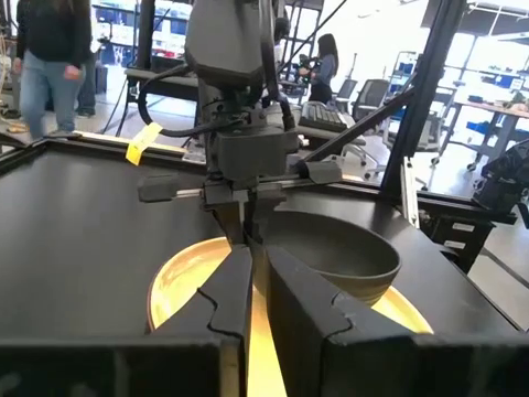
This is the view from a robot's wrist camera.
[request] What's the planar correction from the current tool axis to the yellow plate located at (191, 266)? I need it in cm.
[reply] You'd move 4.9 cm to the left and 14.3 cm down.
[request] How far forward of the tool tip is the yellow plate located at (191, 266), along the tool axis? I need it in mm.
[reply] Looks like 245 mm.
